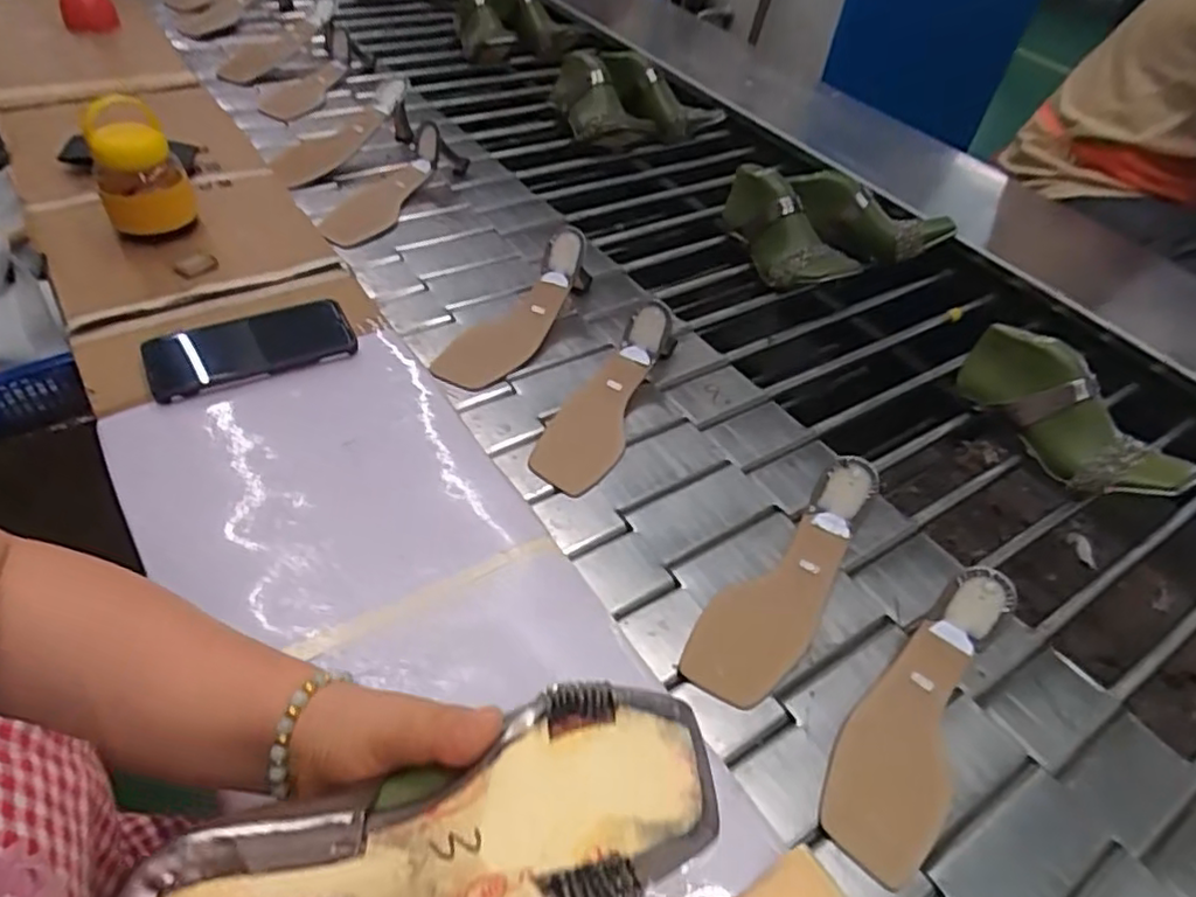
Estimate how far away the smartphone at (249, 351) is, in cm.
63.6
